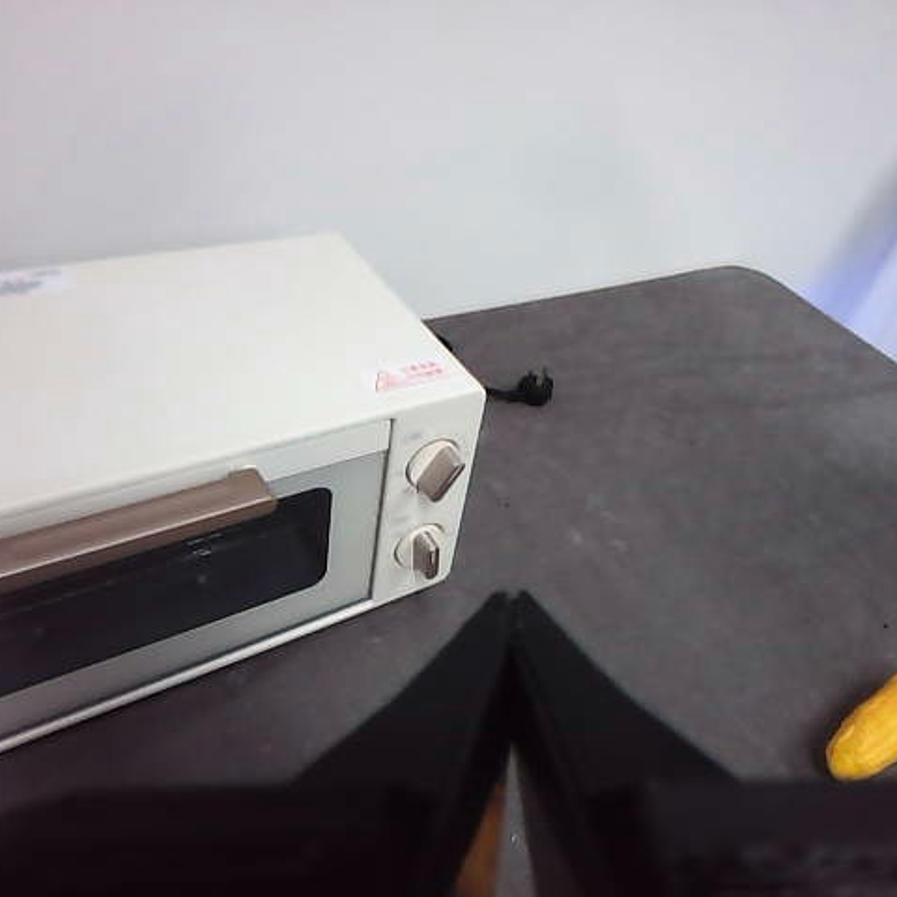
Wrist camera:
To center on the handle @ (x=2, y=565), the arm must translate left.
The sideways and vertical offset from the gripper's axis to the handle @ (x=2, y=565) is 220mm left and 105mm down.
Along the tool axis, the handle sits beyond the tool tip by 223mm.
